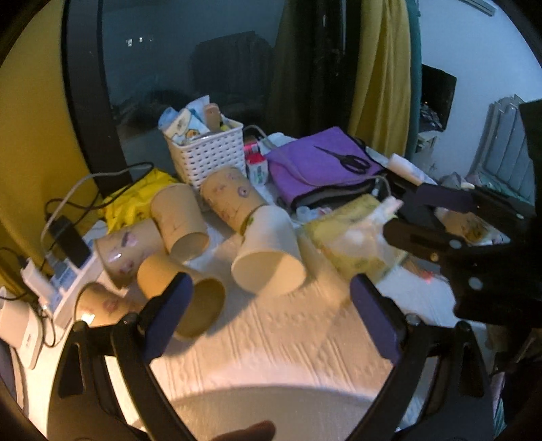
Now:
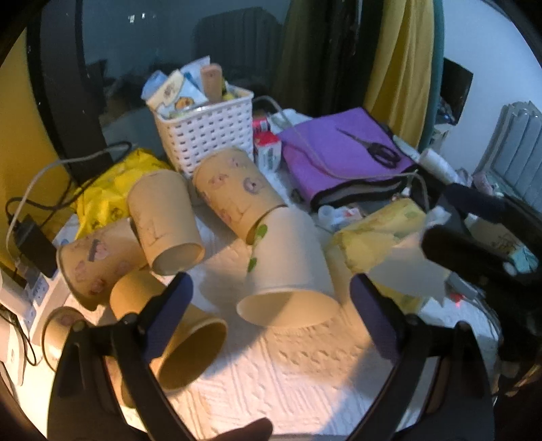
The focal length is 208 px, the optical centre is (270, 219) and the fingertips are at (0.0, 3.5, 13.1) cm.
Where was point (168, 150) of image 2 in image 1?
[180, 169]
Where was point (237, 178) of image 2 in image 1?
[233, 187]
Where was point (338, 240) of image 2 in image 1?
[307, 227]
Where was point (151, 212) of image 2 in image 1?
[170, 212]
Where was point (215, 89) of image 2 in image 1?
[215, 122]
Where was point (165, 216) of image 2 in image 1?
[181, 215]
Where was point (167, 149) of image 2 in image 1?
[179, 168]
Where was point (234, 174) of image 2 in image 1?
[230, 185]
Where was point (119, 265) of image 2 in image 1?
[144, 251]
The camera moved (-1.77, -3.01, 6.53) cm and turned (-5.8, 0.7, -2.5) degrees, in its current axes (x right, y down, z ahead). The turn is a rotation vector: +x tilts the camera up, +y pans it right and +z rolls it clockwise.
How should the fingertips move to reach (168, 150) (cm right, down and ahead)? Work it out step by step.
Same point in image 1: (180, 169)
Lens distortion: too large to triangulate
Depth ≈ 20.8 cm
Right of the camera ≈ -11.7 cm
Down from the camera ≈ -7.9 cm
From the fingertips = (right, down, depth) - fingertips = (-11.7, -7.9, 20.8) - (0.0, 3.5, 13.1) = (-11.7, -11.4, 7.7) cm
Would the fingertips close on that exact spot? no
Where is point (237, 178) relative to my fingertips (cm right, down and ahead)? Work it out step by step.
Same point in image 1: (233, 187)
Lens distortion: small
With the camera's turn undone = (233, 187) rotated by (5.8, -0.7, 2.5) degrees = (231, 163)
Parallax in y = 163 - 178 = -15 px
Pixels from centre = 163 - 219 = -56 px
Depth = (focal length × move down - pixels from centre × move ahead) / parallax = (208 × (-3.01) - (-56) × 6.53) / (-15) = (-626.08 - (-365.68)) / (-15) = -260.4 / (-15) = 17.4 cm
Right of the camera = (x - centre x) × depth / focal length = (237 - 270) × 17.4 / 208 = -2.8 cm
Down from the camera = (y - centre y) × depth / focal length = (178 - 219) × 17.4 / 208 = -3.4 cm
From the fingertips = (right, down, depth) - fingertips = (-2.8, -3.4, 17.4) - (0.0, 3.5, 13.1) = (-2.8, -6.9, 4.3) cm
Would the fingertips close on that exact spot? no
